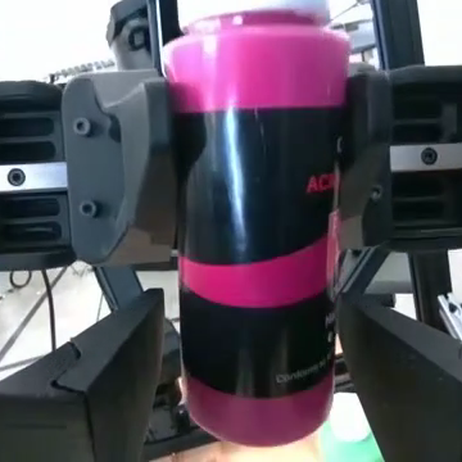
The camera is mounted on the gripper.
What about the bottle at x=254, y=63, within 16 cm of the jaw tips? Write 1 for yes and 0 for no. 1
